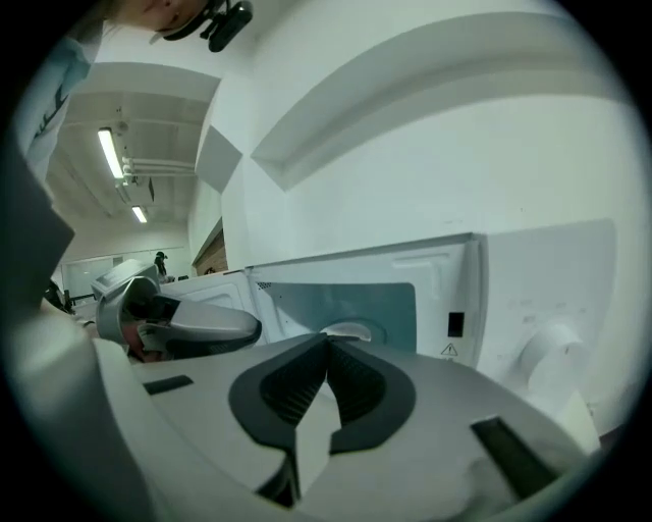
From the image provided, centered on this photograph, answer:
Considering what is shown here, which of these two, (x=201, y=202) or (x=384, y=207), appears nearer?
(x=384, y=207)

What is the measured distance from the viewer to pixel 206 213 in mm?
1375

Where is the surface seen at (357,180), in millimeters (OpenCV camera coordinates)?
(90, -236, 432)

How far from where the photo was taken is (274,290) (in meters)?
0.318

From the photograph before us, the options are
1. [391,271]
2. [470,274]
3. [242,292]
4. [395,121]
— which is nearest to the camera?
[470,274]

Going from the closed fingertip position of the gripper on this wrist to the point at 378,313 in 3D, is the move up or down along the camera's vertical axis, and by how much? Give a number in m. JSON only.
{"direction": "down", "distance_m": 0.096}

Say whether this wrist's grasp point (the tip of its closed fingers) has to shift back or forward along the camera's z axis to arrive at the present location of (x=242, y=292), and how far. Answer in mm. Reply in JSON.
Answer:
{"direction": "forward", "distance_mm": 165}

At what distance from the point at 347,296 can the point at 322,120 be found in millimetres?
602

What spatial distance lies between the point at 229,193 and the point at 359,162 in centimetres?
62.6

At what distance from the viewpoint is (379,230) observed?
0.411 meters

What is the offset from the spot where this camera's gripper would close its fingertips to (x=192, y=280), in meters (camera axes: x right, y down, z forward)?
(-0.224, -0.015, 0.105)

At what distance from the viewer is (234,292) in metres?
0.261

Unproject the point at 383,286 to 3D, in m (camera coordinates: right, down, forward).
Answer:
(0.147, 0.074, 0.384)

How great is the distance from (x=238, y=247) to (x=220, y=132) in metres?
0.494

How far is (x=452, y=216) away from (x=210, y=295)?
1.718 feet

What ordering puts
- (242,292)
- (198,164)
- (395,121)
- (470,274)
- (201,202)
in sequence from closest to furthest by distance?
1. (470,274)
2. (242,292)
3. (395,121)
4. (198,164)
5. (201,202)

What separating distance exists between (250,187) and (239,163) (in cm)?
14.5

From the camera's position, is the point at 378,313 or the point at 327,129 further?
the point at 327,129

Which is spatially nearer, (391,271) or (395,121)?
(391,271)

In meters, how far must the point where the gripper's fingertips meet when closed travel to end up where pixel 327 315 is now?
0.357

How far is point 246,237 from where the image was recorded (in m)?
0.541

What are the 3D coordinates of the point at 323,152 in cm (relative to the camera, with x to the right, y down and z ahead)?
(-1.4, -38.5, 49.1)

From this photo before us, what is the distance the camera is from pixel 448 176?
10.92 inches

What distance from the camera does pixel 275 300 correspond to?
1.052 feet

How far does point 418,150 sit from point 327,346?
457mm

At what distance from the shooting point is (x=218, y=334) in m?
0.081

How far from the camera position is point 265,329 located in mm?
290
